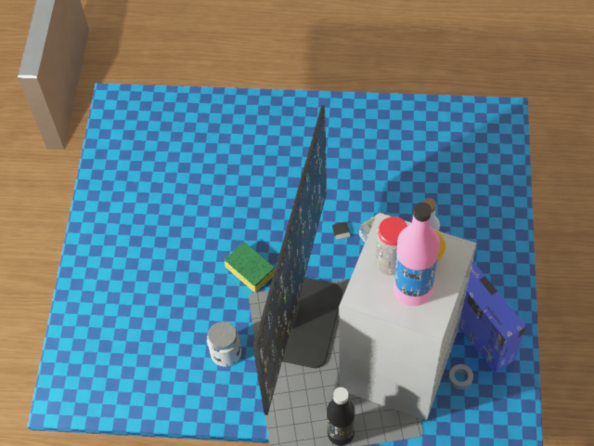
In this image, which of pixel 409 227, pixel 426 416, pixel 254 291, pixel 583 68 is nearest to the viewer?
pixel 409 227

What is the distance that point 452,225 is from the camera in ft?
8.987

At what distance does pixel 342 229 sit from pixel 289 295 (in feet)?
1.378

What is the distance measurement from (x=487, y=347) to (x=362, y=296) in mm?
457

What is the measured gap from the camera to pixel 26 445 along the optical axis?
11.006 feet

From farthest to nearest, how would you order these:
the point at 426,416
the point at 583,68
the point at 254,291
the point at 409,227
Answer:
the point at 583,68
the point at 254,291
the point at 426,416
the point at 409,227

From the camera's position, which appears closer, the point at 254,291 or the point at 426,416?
the point at 426,416

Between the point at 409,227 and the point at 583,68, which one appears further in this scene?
the point at 583,68

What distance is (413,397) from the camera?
2.402m

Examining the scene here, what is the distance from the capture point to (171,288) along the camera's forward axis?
2.678 meters

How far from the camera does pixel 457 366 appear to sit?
8.305 ft

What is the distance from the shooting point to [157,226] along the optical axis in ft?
9.078

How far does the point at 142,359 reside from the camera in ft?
8.491

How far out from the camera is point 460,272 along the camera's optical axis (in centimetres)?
219.7

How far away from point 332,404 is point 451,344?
0.385 metres

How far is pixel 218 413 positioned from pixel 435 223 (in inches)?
25.77

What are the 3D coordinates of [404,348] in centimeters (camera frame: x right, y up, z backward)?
(21.2, -24.9, -221.1)

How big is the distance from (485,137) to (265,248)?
0.643 m

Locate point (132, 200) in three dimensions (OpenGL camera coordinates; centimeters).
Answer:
(-41.4, 5.7, -280.8)

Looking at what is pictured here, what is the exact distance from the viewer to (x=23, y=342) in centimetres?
352.7

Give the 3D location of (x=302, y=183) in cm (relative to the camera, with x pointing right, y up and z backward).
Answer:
(1.0, 8.0, -225.6)

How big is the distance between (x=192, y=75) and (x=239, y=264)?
1.535 metres
